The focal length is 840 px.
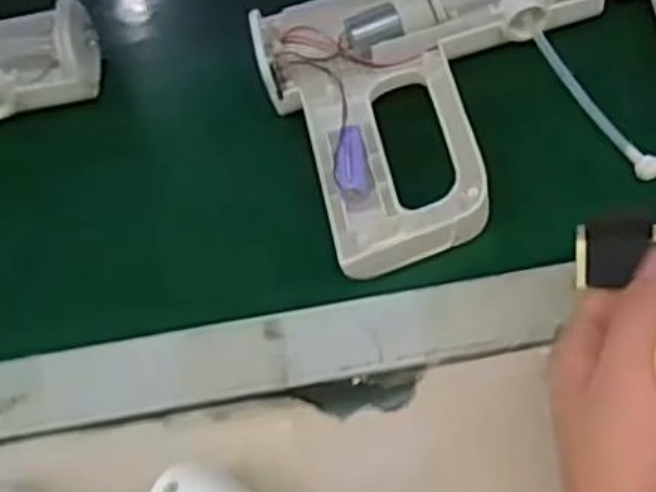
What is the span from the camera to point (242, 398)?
440 millimetres

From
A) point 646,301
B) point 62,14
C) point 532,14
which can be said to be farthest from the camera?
point 62,14

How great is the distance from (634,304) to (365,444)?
151 millimetres

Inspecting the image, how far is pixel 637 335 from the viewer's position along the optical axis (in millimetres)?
313

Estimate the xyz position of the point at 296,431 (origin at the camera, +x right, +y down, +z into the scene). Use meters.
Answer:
(-0.012, 0.087, 0.412)

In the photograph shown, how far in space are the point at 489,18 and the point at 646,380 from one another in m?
0.265

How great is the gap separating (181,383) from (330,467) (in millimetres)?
100

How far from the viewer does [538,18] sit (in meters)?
0.488

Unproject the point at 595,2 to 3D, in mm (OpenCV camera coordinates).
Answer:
(164, -151, 492)

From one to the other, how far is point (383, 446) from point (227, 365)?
0.095 meters

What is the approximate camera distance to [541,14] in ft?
1.598

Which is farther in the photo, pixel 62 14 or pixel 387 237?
pixel 62 14

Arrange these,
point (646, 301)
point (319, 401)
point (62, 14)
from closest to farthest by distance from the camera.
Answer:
point (646, 301) → point (319, 401) → point (62, 14)

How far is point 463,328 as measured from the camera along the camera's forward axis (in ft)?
1.416

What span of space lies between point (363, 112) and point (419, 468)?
7.78 inches

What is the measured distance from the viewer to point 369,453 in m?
0.404

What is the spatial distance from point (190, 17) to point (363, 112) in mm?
252

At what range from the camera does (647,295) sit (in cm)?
31.9

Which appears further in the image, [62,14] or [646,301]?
[62,14]

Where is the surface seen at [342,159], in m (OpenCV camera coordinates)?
(0.010, -0.047, 0.465)

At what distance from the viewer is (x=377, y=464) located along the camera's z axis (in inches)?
15.86

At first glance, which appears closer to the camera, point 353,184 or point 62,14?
point 353,184

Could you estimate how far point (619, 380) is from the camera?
1.009 feet
